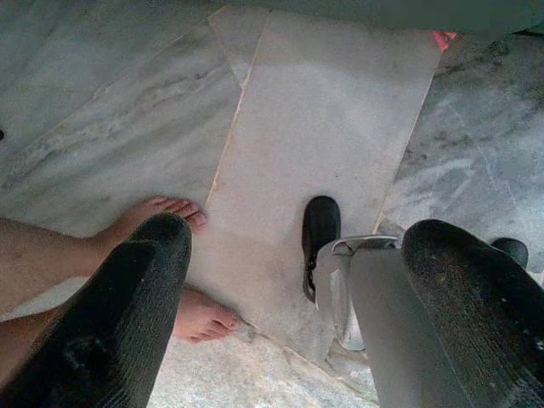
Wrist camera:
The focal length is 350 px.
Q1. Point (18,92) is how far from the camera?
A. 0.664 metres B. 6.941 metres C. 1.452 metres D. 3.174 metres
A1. A

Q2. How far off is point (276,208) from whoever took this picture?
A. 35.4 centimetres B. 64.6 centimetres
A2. B

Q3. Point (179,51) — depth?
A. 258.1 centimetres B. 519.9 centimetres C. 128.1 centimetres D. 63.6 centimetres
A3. D

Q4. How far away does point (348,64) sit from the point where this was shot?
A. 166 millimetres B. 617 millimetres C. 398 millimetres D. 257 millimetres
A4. B

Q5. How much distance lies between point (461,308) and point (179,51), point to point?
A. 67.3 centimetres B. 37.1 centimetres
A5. A

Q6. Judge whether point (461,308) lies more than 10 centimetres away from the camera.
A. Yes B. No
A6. B

